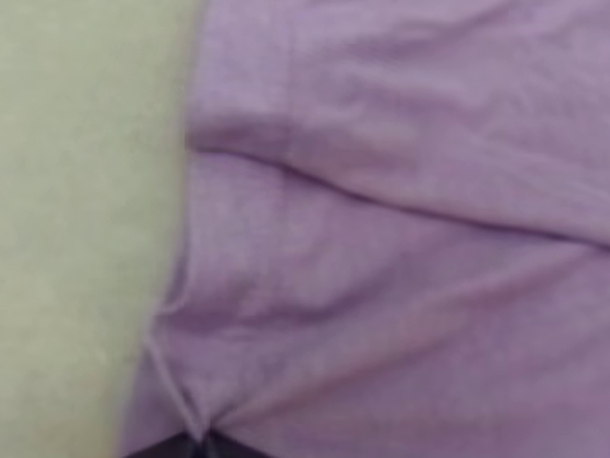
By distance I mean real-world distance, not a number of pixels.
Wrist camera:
The point at <280, 379> and the point at <441, 350> sit about 4.4 cm from each other.
The camera depth at the point at <461, 304> is 15.2 cm.
The camera sees the point at <292, 87> at a depth of 15.6 cm.
The camera depth at the point at <280, 379> is 13.1 cm.
